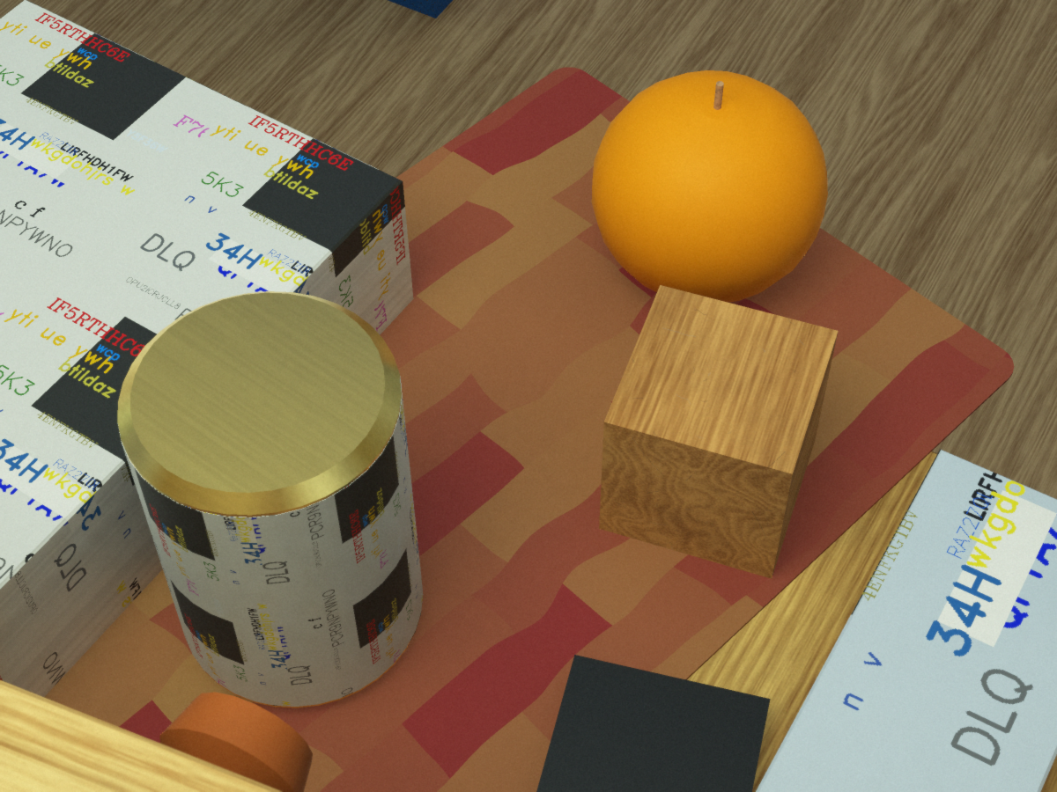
### What's the range from the camera to the can @ (278, 494)?
about 42.8 centimetres

### Determine the distance from the spot at (124, 480) to the cube @ (713, 429).
about 17.2 centimetres

### Is the distance from the camera to the cube @ (713, 429) smaller than the distance from the camera to the spot at (1017, 732)? True or false?
false

### Compared with the spot at (357, 143), is the spot at (124, 480) farther from the camera? True or false?
false

### camera to the spot at (416, 489) distance pls
about 56.1 centimetres

### Which has more distance from the camera: the spot at (255, 216) or the spot at (357, 522)?
the spot at (255, 216)

### Compute the depth of the spot at (194, 481) in camera coordinates.
about 42.9 centimetres

